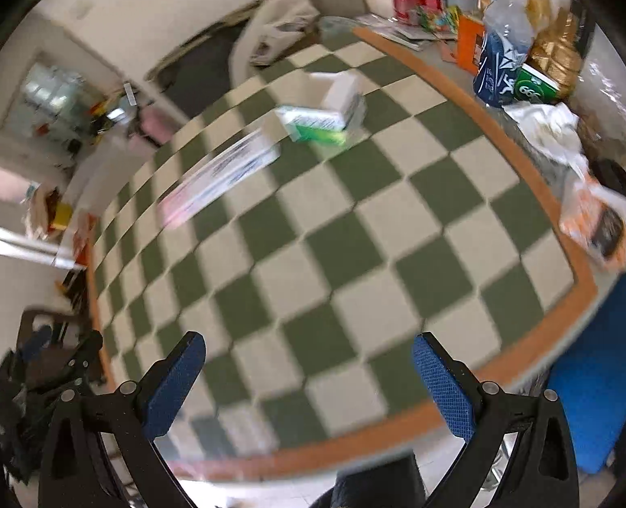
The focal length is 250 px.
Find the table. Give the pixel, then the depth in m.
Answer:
[351,457], 0.236 m

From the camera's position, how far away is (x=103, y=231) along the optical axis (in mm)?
493

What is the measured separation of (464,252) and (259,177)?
30.0cm

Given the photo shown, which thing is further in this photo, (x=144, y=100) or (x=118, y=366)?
(x=144, y=100)

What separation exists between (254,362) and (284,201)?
22.0 cm

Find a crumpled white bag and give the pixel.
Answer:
[549,125]

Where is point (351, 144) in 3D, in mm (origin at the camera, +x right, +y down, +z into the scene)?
(54, -155, 329)

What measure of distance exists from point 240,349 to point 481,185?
1.270ft

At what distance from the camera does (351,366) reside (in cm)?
26.7

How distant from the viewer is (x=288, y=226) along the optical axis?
0.33 m

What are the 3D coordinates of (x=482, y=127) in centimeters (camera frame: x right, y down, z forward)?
(25.3, -19.2, 27.6)

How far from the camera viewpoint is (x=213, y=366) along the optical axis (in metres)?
0.32

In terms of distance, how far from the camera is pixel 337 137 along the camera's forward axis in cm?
31.7

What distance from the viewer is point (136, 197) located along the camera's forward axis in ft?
1.52

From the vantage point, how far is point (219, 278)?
1.125 feet

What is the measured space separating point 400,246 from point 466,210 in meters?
0.10

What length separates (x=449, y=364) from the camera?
81 mm

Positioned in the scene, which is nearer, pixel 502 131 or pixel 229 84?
pixel 502 131

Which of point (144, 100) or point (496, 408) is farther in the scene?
point (144, 100)
